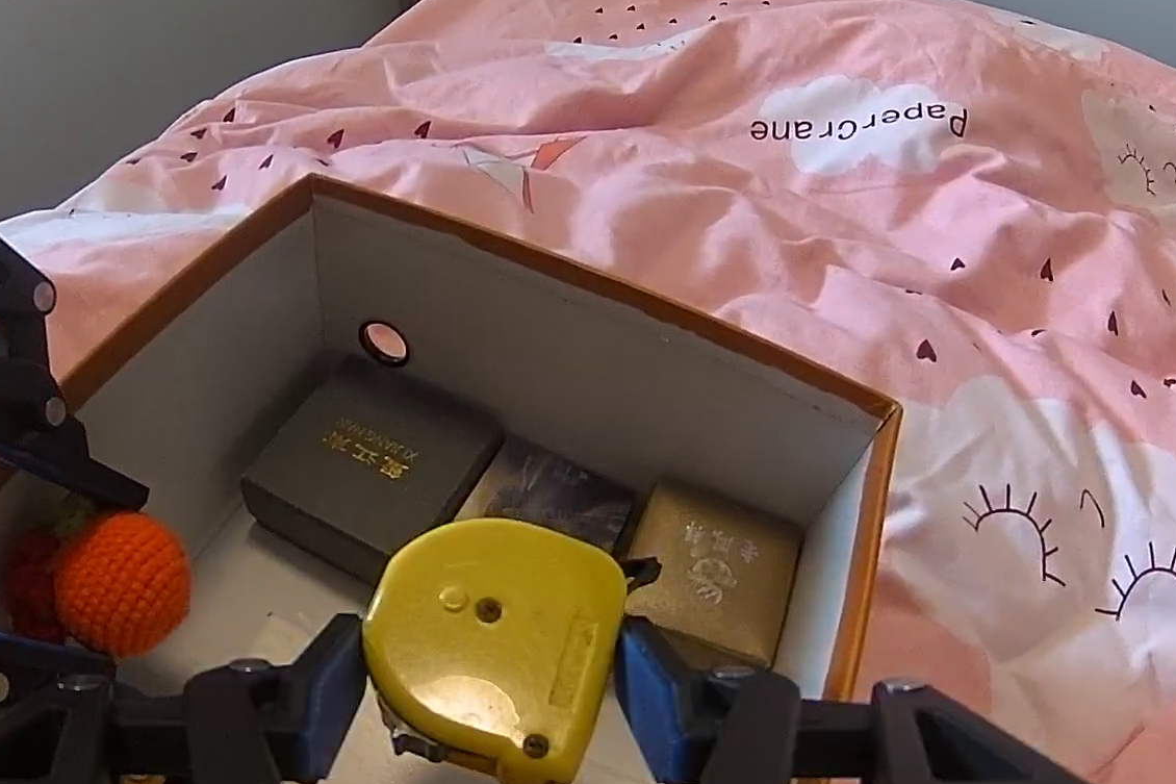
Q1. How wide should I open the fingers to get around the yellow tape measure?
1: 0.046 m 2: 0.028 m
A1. 1

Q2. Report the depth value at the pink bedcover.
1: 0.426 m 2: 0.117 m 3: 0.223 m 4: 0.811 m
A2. 1

